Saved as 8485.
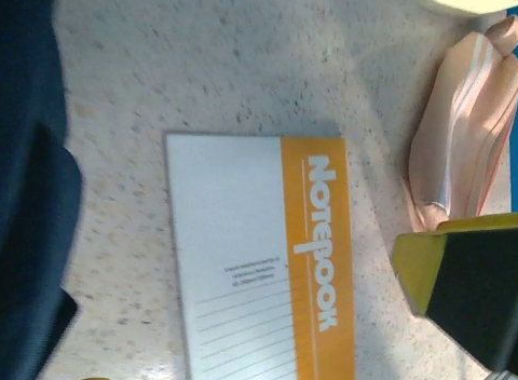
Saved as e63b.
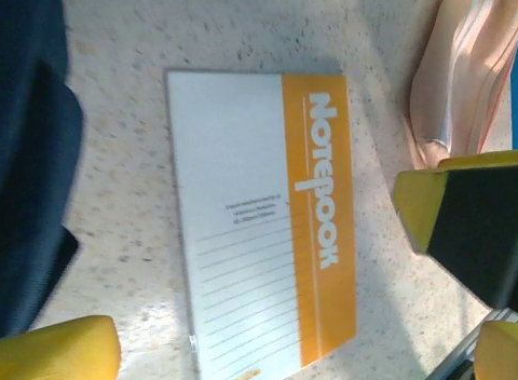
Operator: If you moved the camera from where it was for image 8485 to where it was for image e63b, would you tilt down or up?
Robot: down
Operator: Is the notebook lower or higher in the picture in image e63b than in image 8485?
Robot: higher
